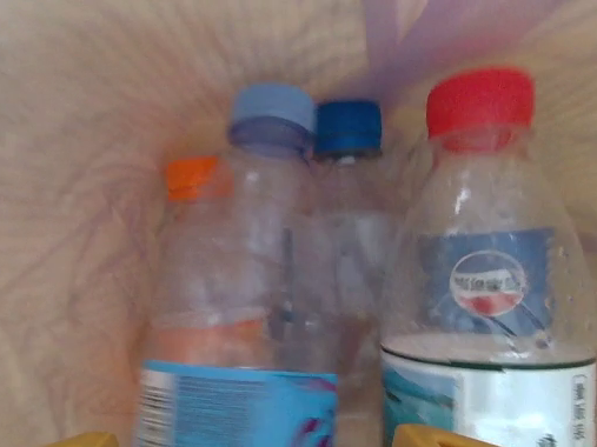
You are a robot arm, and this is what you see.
**Moving the red cap at (495, 94) which way, right or left, would make it more off-centre in the picture?**
Right.

**To crop this photo so the red cap at (495, 94) is cut out but the blue cap at (349, 124) stays in, which side should be trimmed: left or right?**
Right.

